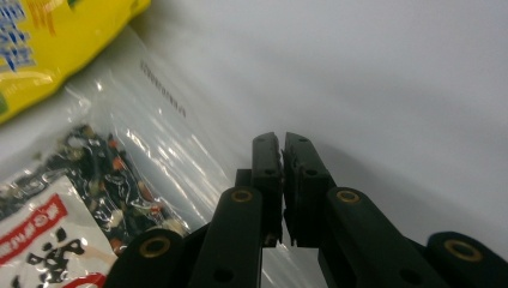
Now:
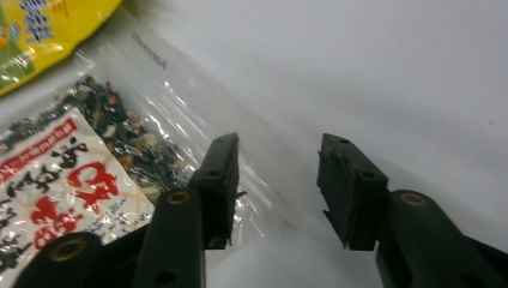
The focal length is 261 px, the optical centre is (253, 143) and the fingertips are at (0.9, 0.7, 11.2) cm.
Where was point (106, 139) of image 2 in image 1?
[109, 233]
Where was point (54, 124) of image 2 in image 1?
[34, 203]
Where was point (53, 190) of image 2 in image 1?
out of view
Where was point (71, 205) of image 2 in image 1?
out of view
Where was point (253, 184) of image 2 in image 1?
out of view
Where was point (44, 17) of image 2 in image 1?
[22, 34]
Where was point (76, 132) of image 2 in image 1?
[65, 220]
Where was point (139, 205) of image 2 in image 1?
out of view
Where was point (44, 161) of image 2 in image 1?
[18, 270]
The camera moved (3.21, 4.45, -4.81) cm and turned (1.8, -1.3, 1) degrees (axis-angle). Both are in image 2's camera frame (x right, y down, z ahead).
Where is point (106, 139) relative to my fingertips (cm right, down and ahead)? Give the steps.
Match in image 1: (109, 233)
Lens distortion: small
With the camera's turn undone = (109, 233) rotated by (-1.8, 1.3, -1) degrees = (117, 244)
Disparity in y = 244 - 139 = 105 px
Pixels from centre = 244 - 143 = 101 px
Depth = (focal length * move down - pixels from centre * move ahead) / disparity = (261 * 4.45 - 101 * (-4.81)) / 105 = (1161.45 - (-485.81)) / 105 = 1647.26 / 105 = 15.7 cm
Right of the camera = (x - centre x) * depth / focal length = (106 - 253) * 15.7 / 261 = -8.8 cm
Down from the camera = (y - centre y) * depth / focal length = (139 - 143) * 15.7 / 261 = -0.2 cm
From the fingertips = (right, down, depth) - fingertips = (-8.8, -0.2, 15.7) - (0.9, 0.7, 11.2) = (-9.7, -0.9, 4.5) cm
Between the fingers? no
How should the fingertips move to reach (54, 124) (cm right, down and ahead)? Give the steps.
Match in image 1: (34, 203)
Lens distortion: small
With the camera's turn undone = (34, 203) rotated by (-1.8, 1.3, -1) degrees = (43, 214)
Disparity in y = 214 - 124 = 90 px
Pixels from centre = 214 - 143 = 71 px
Depth = (focal length * move down - pixels from centre * move ahead) / disparity = (261 * 4.45 - 71 * (-4.81)) / 90 = (1161.45 - (-341.51)) / 90 = 1502.96 / 90 = 16.7 cm
Right of the camera ~ -12.9 cm
Down from the camera ~ -1.2 cm
From the fingertips = (right, down, depth) - fingertips = (-12.9, -1.2, 16.7) - (0.9, 0.7, 11.2) = (-13.8, -1.9, 5.5) cm
Between the fingers? no
